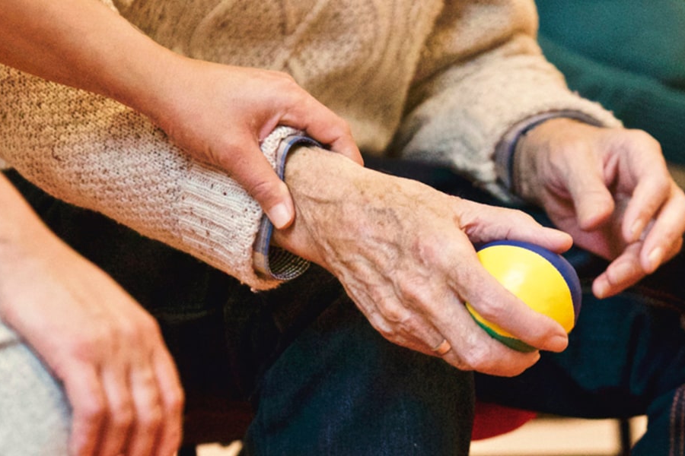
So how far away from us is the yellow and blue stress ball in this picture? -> 54.7 centimetres.
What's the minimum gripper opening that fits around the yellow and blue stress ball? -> 6.2 centimetres.
